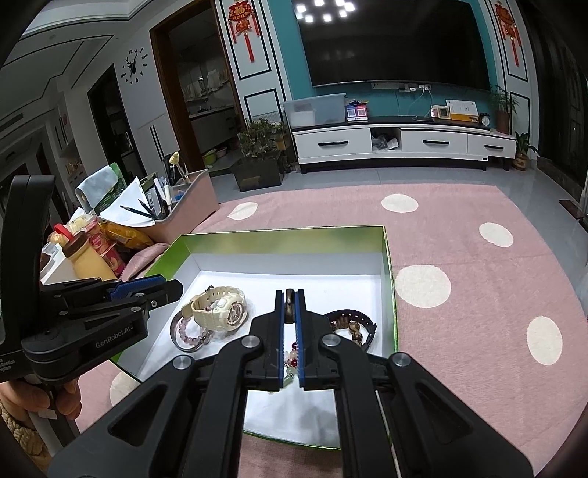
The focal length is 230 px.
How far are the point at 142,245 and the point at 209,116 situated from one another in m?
3.248

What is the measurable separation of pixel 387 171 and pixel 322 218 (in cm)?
148.3

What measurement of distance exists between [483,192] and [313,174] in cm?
154.0

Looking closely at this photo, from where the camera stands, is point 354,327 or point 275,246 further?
point 275,246

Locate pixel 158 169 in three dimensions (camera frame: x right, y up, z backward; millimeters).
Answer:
(-1746, 914, -2511)

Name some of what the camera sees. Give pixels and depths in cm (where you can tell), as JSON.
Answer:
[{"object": "cream watch", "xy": [221, 309], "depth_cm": 21.8}, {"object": "purple bead bracelet", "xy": [187, 331]}, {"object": "pink cloth", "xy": [478, 294], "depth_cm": 19.4}]

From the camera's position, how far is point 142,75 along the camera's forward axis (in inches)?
67.07

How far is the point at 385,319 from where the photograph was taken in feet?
0.600

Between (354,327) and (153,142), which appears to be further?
(153,142)

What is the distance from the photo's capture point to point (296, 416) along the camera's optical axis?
0.151m

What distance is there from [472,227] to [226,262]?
0.398 meters

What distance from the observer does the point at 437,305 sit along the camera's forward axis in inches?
8.11

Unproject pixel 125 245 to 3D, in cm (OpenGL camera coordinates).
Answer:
(-36.1, -1.5, -40.0)

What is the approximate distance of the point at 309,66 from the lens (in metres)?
1.494

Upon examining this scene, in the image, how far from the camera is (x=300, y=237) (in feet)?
0.839

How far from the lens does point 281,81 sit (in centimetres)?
164.3

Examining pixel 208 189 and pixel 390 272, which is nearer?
pixel 390 272

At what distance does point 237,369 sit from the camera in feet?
0.212
